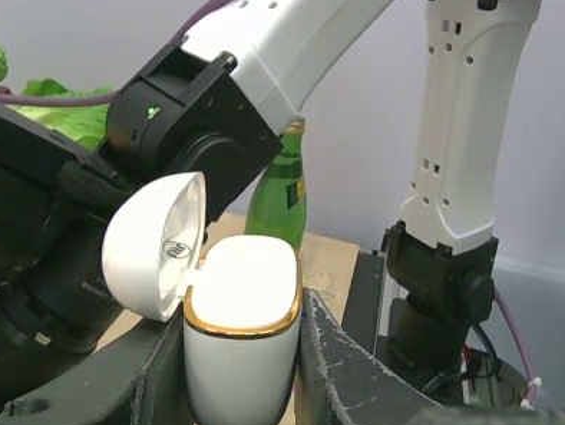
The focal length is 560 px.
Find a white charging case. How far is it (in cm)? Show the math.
Position in the image: (241, 293)
Edge pixels: (146, 186), (287, 400)
Span in the image = sqrt((287 - 146)**2 + (400 - 186)**2) = 256 px
True span ~ 5.2 cm
Depth = focal length * true span / span in the image = 560 * 5.2 / 256 = 11.4 cm
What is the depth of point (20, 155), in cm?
23.5
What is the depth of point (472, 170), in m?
0.417
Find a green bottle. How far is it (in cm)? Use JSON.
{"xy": [276, 214], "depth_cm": 62.0}
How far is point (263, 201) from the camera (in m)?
0.625
